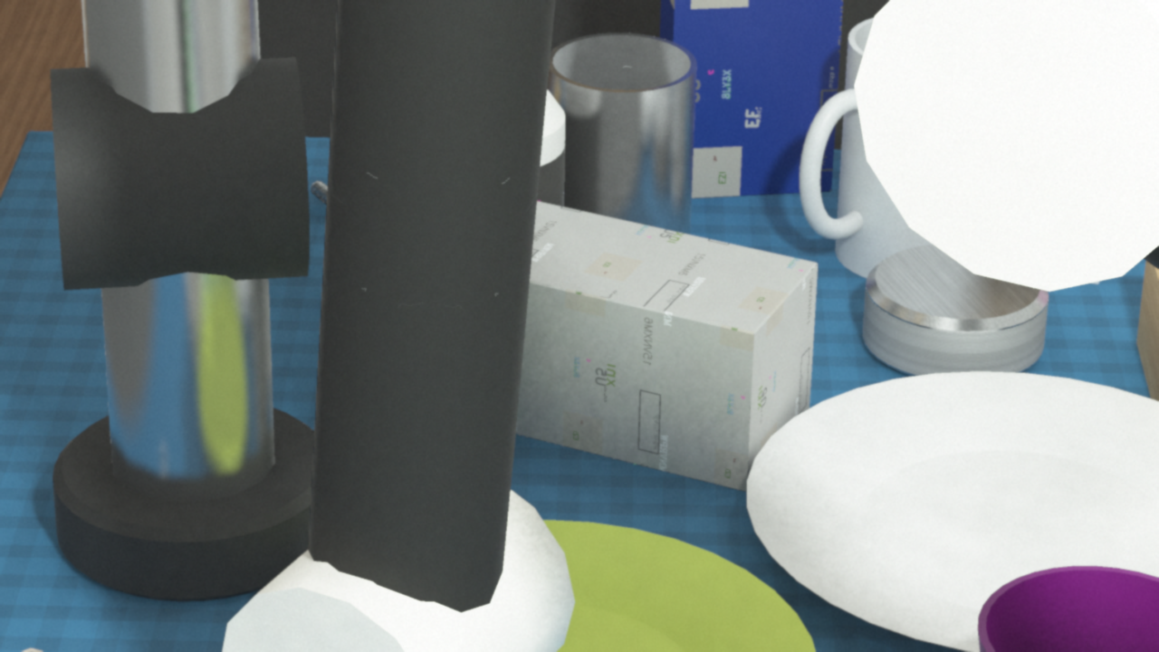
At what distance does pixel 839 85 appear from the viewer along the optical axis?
1.93 metres

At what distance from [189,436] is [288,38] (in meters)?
0.69

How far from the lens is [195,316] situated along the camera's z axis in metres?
1.24

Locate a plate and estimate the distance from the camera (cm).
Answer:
[957, 493], 136.0 cm

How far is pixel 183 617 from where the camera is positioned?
1272mm

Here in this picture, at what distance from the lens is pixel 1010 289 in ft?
4.80

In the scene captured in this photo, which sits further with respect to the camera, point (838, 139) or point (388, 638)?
point (838, 139)

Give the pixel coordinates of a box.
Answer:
(662, 345)

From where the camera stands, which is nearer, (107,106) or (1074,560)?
(107,106)

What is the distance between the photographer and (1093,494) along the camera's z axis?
4.463 ft

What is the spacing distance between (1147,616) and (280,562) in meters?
0.36

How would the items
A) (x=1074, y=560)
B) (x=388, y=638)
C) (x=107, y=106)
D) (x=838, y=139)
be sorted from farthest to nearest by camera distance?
(x=838, y=139) > (x=1074, y=560) > (x=107, y=106) > (x=388, y=638)

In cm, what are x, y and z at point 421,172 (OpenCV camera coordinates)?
(-4.6, -4.4, 90.9)

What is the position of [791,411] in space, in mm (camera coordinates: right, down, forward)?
(94, 38, 1399)

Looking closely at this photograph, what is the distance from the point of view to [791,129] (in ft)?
5.29

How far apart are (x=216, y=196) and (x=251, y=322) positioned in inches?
2.76

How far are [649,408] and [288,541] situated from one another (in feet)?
0.58

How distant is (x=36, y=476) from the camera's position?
1367mm

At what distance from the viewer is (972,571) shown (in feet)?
4.28
